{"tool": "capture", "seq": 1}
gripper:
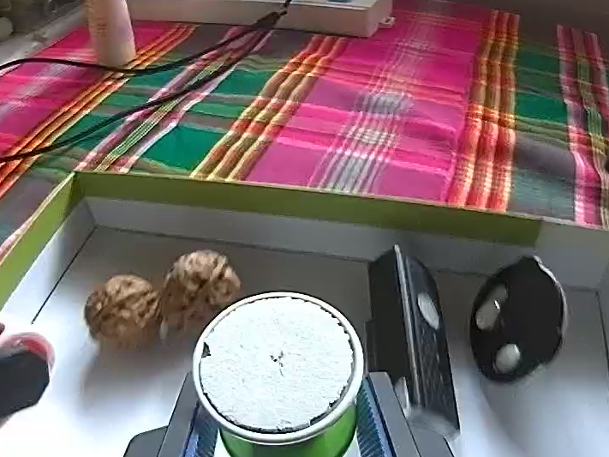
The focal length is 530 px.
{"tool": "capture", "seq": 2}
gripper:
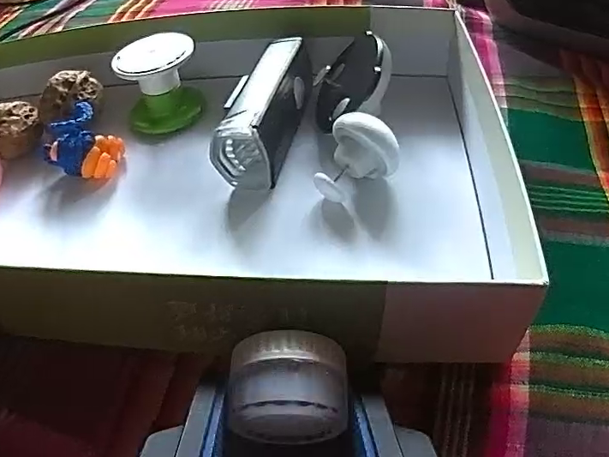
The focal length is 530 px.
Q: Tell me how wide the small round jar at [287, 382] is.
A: 1.1 in
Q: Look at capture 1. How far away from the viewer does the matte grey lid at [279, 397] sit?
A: 3.8 in
